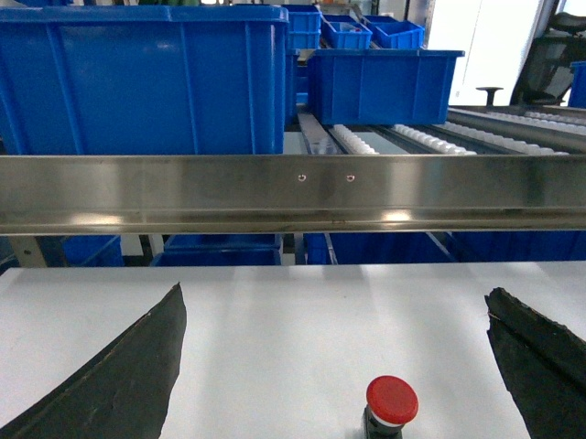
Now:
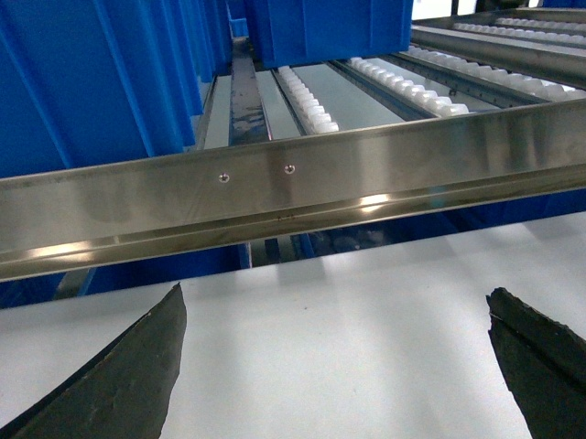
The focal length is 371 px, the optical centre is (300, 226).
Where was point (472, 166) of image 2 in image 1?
[490, 196]
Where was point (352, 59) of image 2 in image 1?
[396, 126]
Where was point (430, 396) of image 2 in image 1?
[445, 369]
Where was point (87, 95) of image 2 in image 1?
[223, 106]
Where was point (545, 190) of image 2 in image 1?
[551, 227]
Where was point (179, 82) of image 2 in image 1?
[281, 107]
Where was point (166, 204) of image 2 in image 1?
[256, 191]
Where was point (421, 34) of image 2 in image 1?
[457, 115]
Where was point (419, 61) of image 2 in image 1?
[453, 133]
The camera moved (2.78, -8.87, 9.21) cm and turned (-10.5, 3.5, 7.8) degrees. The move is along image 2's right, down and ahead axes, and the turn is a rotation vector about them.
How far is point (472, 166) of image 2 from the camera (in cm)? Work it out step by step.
Match in image 1: (490, 196)
Lens distortion: small
Without the rotation = (490, 196) rotated by (10.5, -3.5, -7.8) degrees = (458, 103)
Shift in y = 103 - 166 = -63 px
Pixels from centre = 103 - 226 = -123 px
Depth = (focal length × move down - pixels from centre × move ahead) / shift = (371 × (-8.87) - (-123) × 9.21) / (-63) = (-3290.77 - (-1132.83)) / (-63) = -2157.94 / (-63) = 34.3 cm
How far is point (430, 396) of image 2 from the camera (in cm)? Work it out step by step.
Match in image 1: (445, 369)
Lens distortion: small
Without the rotation = (445, 369) rotated by (10.5, -3.5, -7.8) degrees = (426, 276)
Shift in y = 276 - 396 = -120 px
Pixels from centre = 276 - 226 = 50 px
Depth = (focal length × move down - pixels from centre × move ahead) / shift = (371 × (-8.87) - 50 × 9.21) / (-120) = (-3290.77 - 460.5) / (-120) = -3751.27 / (-120) = 31.3 cm
